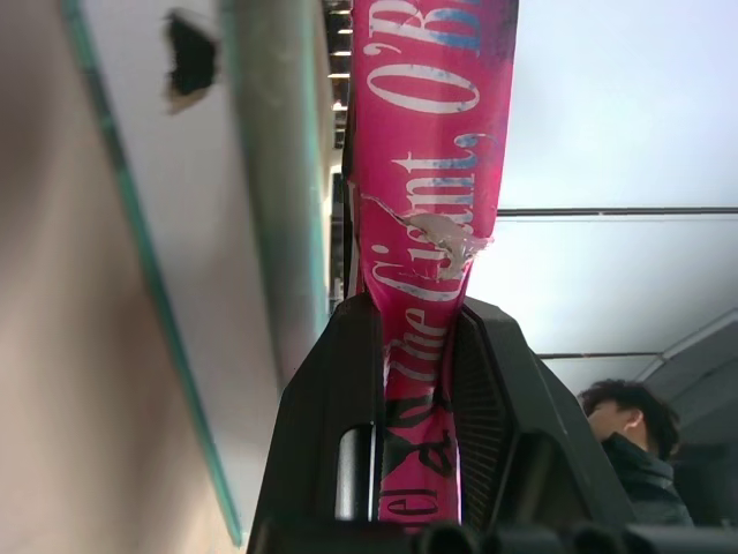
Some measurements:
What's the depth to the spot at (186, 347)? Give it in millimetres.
137
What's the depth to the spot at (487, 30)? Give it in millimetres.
67
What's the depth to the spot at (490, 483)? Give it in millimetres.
69
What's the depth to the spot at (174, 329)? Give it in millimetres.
133
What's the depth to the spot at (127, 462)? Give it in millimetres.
119
